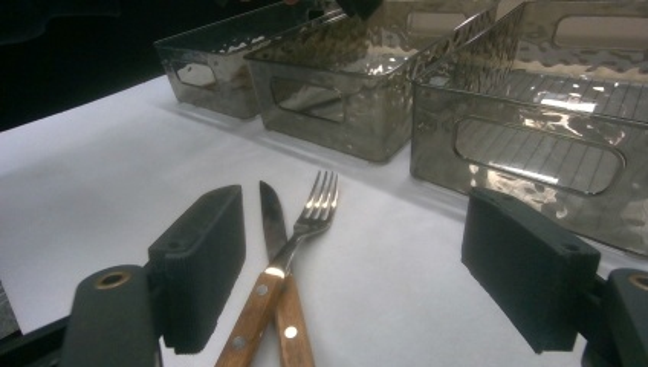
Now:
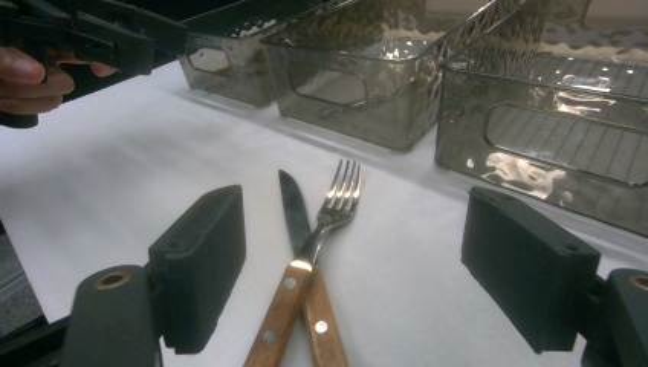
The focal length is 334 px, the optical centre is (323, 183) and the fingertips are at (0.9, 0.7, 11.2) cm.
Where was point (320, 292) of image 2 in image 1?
[292, 299]
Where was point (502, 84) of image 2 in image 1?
[467, 99]
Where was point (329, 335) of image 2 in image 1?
[298, 340]
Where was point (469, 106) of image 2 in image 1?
[440, 120]
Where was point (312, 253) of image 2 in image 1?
[286, 260]
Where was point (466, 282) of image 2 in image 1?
[436, 288]
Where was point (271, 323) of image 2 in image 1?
[241, 329]
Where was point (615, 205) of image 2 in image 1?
[577, 214]
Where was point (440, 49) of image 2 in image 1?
[415, 65]
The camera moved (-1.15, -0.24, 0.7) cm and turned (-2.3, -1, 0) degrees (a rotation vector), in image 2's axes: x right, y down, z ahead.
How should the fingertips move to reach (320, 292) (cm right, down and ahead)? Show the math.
Match in image 1: (292, 299)
Lens distortion: small
Corrected for the turn = (292, 299) rotated by (2.3, 1, 0) degrees = (298, 284)
Parallax in x = 298 - 320 = -22 px
Pixels from centre = 298 - 323 = -25 px
Depth = (focal length * move right - pixels from centre * move ahead) / parallax = (334 * (-1.15) - (-25) * 0.7) / (-22) = (-384.1 - (-17.5)) / (-22) = -366.6 / (-22) = 16.7 cm
Right of the camera = (x - centre x) * depth / focal length = (320 - 323) * 16.7 / 334 = -0.1 cm
Down from the camera = (y - centre y) * depth / focal length = (292 - 183) * 16.7 / 334 = 5.5 cm
From the fingertips = (right, down, depth) - fingertips = (-0.1, 5.5, 16.7) - (0.9, 0.7, 11.2) = (-1.0, 4.8, 5.5) cm
Between the fingers? no
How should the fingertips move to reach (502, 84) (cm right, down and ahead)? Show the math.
Match in image 1: (467, 99)
Lens distortion: small
Corrected for the turn = (467, 99) rotated by (2.3, 1, 0) degrees = (476, 84)
Parallax in x = 476 - 502 = -26 px
Pixels from centre = 476 - 323 = 153 px
Depth = (focal length * move right - pixels from centre * move ahead) / parallax = (334 * (-1.15) - 153 * 0.7) / (-26) = (-384.1 - 107.1) / (-26) = -491.2 / (-26) = 18.9 cm
Right of the camera = (x - centre x) * depth / focal length = (502 - 323) * 18.9 / 334 = 10.1 cm
Down from the camera = (y - centre y) * depth / focal length = (84 - 183) * 18.9 / 334 = -5.6 cm
From the fingertips = (right, down, depth) - fingertips = (10.1, -5.6, 18.9) - (0.9, 0.7, 11.2) = (9.2, -6.3, 7.7) cm
Between the fingers? no
